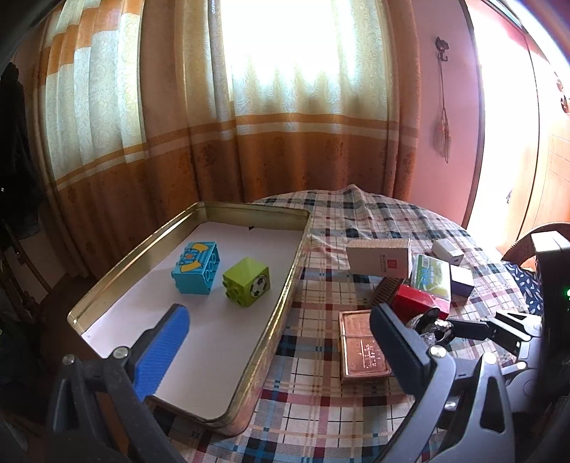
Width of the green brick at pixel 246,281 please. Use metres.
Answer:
Maybe 0.052 metres.
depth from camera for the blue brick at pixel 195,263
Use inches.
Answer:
9.1 inches from the camera.
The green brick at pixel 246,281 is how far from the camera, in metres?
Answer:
That's 0.208 metres.
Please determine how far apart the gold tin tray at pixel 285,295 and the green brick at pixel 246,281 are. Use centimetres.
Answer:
4.6 centimetres
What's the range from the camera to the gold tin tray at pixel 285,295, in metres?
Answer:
It's roughly 0.181 metres from the lens.
